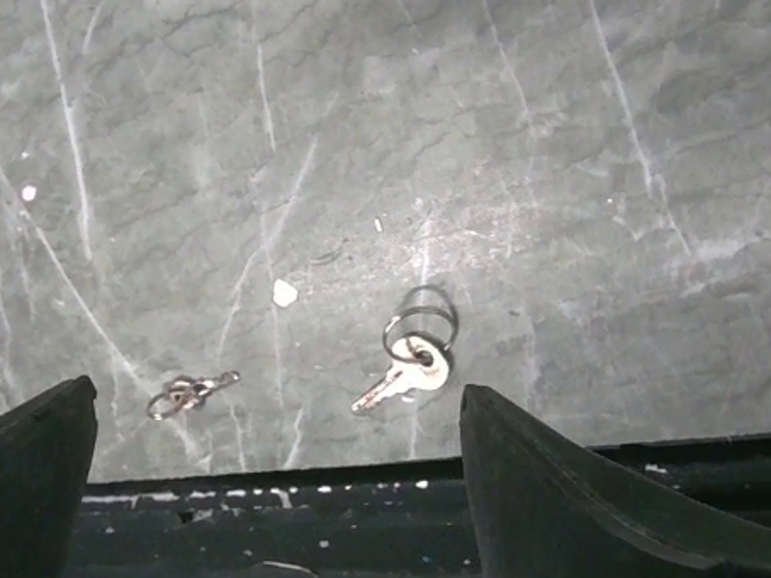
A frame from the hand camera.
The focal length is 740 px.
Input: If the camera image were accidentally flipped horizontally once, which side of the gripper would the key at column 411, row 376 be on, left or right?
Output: Left
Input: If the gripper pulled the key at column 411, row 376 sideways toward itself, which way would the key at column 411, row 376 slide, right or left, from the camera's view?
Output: Left
